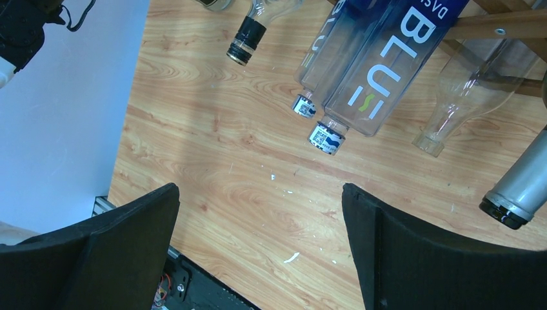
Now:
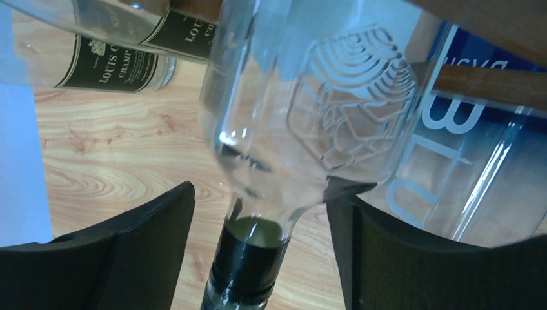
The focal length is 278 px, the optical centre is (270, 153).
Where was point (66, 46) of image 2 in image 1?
out of view
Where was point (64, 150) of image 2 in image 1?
[155, 48]
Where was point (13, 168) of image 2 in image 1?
[121, 53]
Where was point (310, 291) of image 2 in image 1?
[275, 135]
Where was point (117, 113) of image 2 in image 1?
[196, 27]
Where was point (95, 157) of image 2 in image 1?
[174, 53]
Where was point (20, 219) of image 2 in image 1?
[113, 87]
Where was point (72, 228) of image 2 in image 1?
[143, 99]
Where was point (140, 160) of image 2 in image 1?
[202, 56]
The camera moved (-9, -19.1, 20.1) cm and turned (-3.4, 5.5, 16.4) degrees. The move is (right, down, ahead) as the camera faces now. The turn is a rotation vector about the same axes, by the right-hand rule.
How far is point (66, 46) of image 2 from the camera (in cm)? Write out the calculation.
Match in image 1: out of view, so can't triangulate
Depth by eye ≈ 20.5 cm
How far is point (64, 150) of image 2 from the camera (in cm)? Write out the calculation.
Match in image 1: (155, 48)
Lens distortion: small
Corrected for the turn = (155, 48) rotated by (3.4, -5.5, -16.4) degrees = (90, 67)
Shift in y = 67 - 150 = -83 px
Pixels from centre = 67 - 153 = -86 px
Depth = (focal length × move down - pixels from centre × move ahead) / shift = (278 × (-19.1) - (-86) × 20.1) / (-83) = (-5309.8 - (-1728.6)) / (-83) = -3581.2 / (-83) = 43.1 cm
